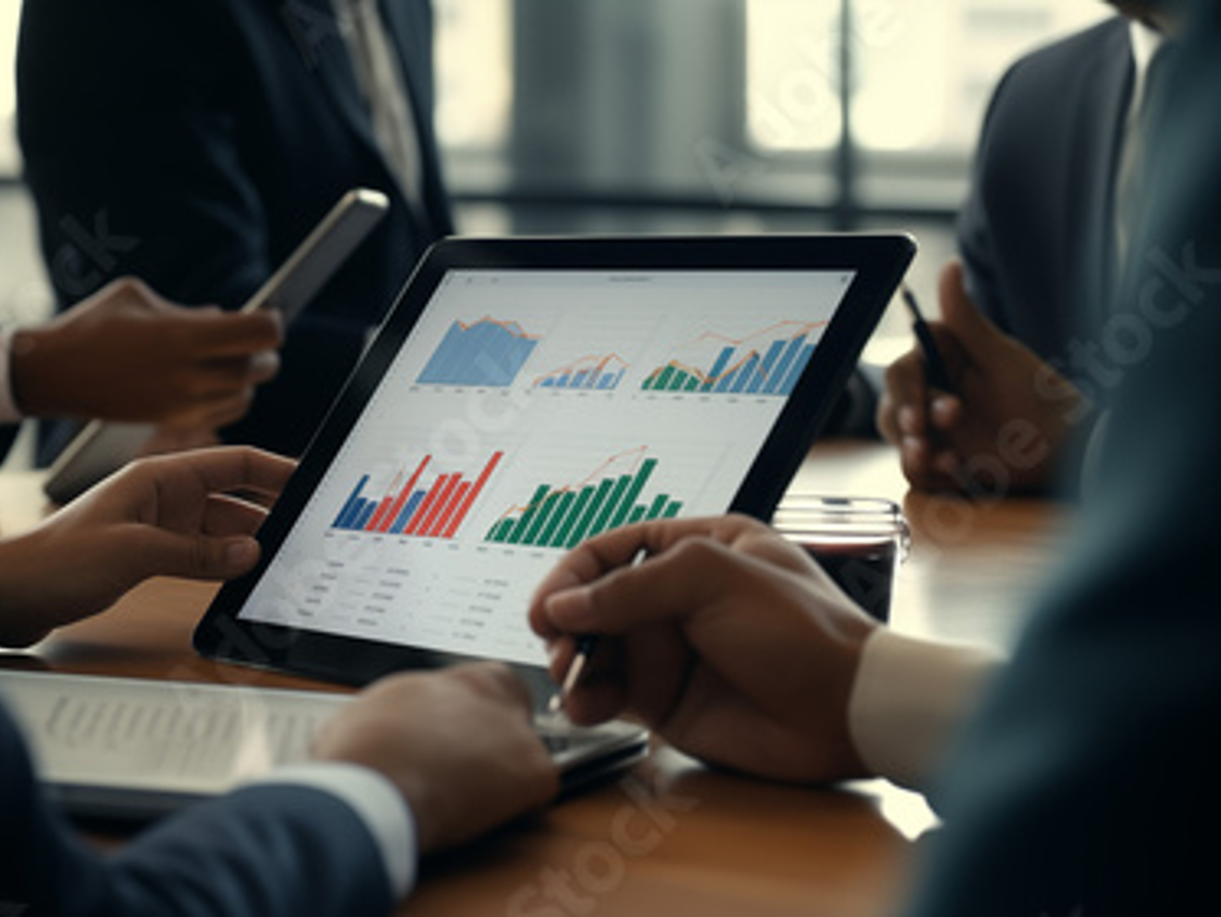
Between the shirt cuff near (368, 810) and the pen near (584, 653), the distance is 0.5 feet.
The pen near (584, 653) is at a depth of 4.2 feet.
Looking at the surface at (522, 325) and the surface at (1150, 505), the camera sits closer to the surface at (1150, 505).
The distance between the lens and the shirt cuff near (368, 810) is 3.8 feet.
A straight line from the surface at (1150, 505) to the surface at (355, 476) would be 2.0 feet long.
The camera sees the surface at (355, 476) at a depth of 4.9 feet.
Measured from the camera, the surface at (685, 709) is 4.2 feet away.
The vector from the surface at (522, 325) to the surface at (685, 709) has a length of 0.9 feet.
